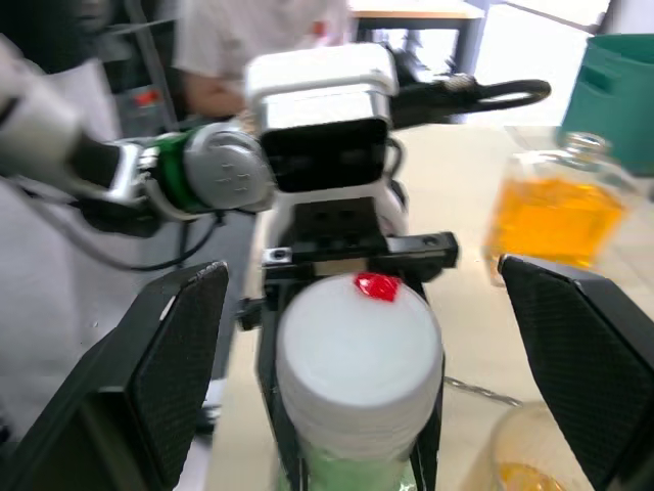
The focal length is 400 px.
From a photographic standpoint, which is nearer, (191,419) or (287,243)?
(191,419)

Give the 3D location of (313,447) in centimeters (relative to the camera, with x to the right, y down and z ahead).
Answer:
(-0.3, 4.7, 9.2)

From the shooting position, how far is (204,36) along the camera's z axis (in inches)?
35.03

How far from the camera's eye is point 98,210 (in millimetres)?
287

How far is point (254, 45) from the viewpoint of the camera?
3.029 ft

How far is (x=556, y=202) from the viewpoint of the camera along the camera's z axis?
0.32m

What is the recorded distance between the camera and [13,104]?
0.762ft

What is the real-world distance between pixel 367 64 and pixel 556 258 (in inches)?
11.82

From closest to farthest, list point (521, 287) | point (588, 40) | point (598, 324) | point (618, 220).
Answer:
1. point (598, 324)
2. point (521, 287)
3. point (618, 220)
4. point (588, 40)

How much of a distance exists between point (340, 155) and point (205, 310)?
72 millimetres

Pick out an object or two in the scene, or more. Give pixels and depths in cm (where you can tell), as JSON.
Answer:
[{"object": "cap", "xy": [353, 358], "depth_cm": 8.1}, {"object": "person", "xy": [257, 31], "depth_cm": 90.9}, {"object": "little yellow liquid", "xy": [523, 477]}]

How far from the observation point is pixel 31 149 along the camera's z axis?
0.25 metres

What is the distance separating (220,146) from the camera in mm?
249

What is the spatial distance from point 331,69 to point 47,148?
22.6 centimetres

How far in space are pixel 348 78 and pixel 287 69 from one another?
1.8 centimetres

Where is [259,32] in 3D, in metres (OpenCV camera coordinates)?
(-0.157, -0.488, 0.912)

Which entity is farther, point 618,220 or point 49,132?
point 618,220

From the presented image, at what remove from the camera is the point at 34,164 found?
0.26 meters
